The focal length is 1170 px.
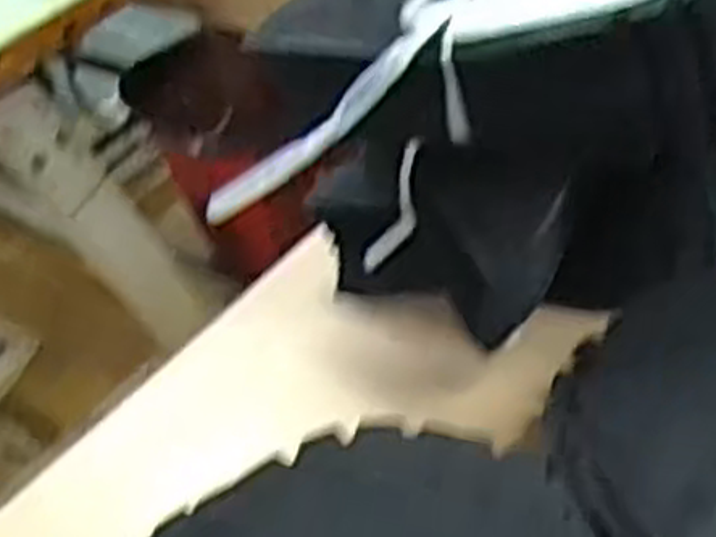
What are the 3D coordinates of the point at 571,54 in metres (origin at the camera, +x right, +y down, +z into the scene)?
(0.107, -0.107, 0.574)

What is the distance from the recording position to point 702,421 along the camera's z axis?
559mm

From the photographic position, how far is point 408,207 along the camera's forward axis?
0.701m

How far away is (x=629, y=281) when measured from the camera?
0.654m

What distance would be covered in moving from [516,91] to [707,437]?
198 mm

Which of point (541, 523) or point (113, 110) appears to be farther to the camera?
point (113, 110)

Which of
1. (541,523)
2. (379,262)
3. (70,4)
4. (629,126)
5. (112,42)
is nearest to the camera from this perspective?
(541,523)

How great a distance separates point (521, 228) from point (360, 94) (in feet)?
0.368

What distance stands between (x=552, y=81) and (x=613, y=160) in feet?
0.193

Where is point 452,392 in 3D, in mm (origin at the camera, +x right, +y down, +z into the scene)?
(55, 72, 678)

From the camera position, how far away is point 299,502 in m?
0.554

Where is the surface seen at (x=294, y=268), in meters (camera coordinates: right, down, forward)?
(-0.040, 0.000, 0.772)

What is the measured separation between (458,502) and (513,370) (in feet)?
0.492

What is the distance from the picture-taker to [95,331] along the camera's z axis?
2144mm

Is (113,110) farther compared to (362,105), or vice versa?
(113,110)

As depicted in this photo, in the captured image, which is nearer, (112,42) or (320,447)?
(320,447)

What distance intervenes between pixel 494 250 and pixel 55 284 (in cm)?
155.6

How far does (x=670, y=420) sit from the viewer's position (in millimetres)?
561

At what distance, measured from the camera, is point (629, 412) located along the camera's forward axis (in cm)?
56.6

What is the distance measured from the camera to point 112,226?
4.986 ft

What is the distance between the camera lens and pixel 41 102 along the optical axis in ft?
4.409

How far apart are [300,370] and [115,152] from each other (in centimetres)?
119.5

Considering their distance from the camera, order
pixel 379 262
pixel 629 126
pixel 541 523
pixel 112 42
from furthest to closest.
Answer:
1. pixel 112 42
2. pixel 379 262
3. pixel 629 126
4. pixel 541 523
